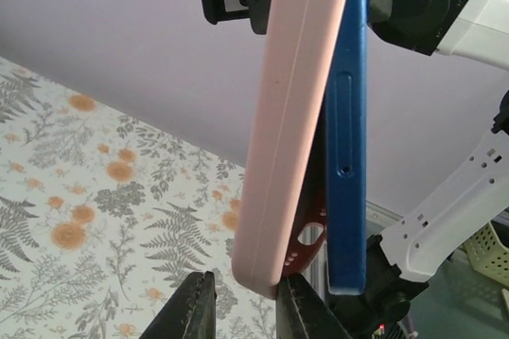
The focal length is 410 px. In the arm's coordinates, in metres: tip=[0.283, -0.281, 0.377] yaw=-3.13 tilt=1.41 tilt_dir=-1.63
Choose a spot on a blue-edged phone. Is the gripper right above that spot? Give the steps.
Blue-edged phone: pixel (346, 138)
Spot straight below the gripper: (246, 293)
Error right in the picture ≈ 0.003 m
Error up in the picture ≈ 0.007 m
Picture right, in the arm's axes = (cos(yaw), sin(yaw)) = (cos(-3.13), sin(-3.13)) = (-1.000, -0.012)
Picture up, in the arm's axes = (-sin(yaw), cos(yaw)) = (0.012, -1.000)
Move = error right × picture right + error up × picture up = 0.003 × (-1.000, -0.012) + 0.007 × (0.012, -1.000) = (-0.003, -0.007) m
Goal = tip + move = (0.283, -0.281) + (-0.003, -0.007) = (0.280, -0.288) m
Distance to move = √((-0.003)² + (-0.007)²) = 0.008 m
Lined up (within 0.02 m)? 0.008 < 0.02, so yes
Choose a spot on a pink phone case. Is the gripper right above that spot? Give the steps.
Pink phone case: pixel (290, 109)
Spot straight below the gripper: (246, 293)
Error right in the picture ≈ -0.011 m (measured parallel to the ground, though from here the point appears right of the landing spot)
Error up in the picture ≈ 0.005 m
Picture right, in the arm's axes = (cos(yaw), sin(yaw)) = (cos(-3.13), sin(-3.13)) = (-1.000, -0.012)
Picture up, in the arm's axes = (-sin(yaw), cos(yaw)) = (0.012, -1.000)
Move = error right × picture right + error up × picture up = -0.011 × (-1.000, -0.012) + 0.005 × (0.012, -1.000) = (0.011, -0.005) m
Goal = tip + move = (0.283, -0.281) + (0.011, -0.005) = (0.294, -0.286) m
Distance to move = √(0.011² + (-0.005)²) = 0.012 m
Lined up (within 0.02 m)? 0.012 < 0.02, so yes
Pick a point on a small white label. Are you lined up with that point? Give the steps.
Small white label: pixel (234, 2)
Spot straight below the gripper: (246, 293)
Error right in the picture ≈ -0.016 m
Error up in the picture ≈ 0.128 m
Picture right, in the arm's axes = (cos(yaw), sin(yaw)) = (cos(-3.13), sin(-3.13)) = (-1.000, -0.012)
Picture up, in the arm's axes = (-sin(yaw), cos(yaw)) = (0.012, -1.000)
Move = error right × picture right + error up × picture up = -0.016 × (-1.000, -0.012) + 0.128 × (0.012, -1.000) = (0.018, -0.128) m
Goal = tip + move = (0.283, -0.281) + (0.018, -0.128) = (0.301, -0.409) m
Distance to move = √(0.018² + (-0.128)²) = 0.129 m
Lined up (within 0.02 m)? 0.129 ≥ 0.02, so no
